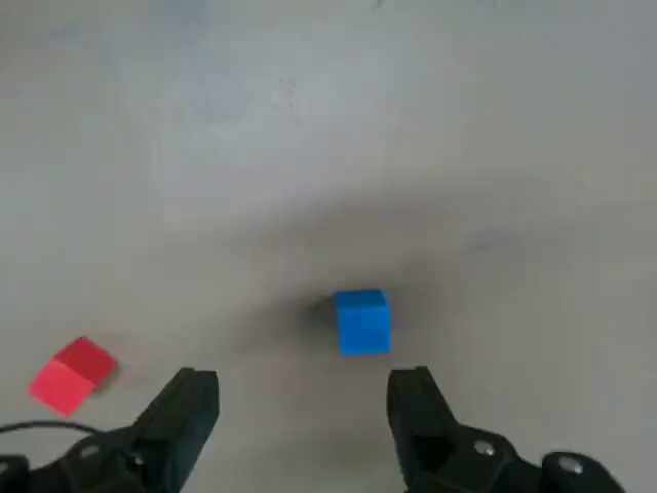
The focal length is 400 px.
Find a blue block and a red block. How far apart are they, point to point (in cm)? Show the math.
Blue block: pixel (363, 310), depth ≈ 27.2 cm
Red block: pixel (78, 369), depth ≈ 27.9 cm
Gap in the image plane ≈ 20.6 cm
Depth gap = 27.9 - 27.2 = 0.7 cm
Distance = √(gap in the image plane² + depth gap²) = √(20.6² + 0.7²) = 20.6 cm
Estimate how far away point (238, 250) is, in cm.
29.5
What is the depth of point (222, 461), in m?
0.338
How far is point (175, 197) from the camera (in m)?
0.284
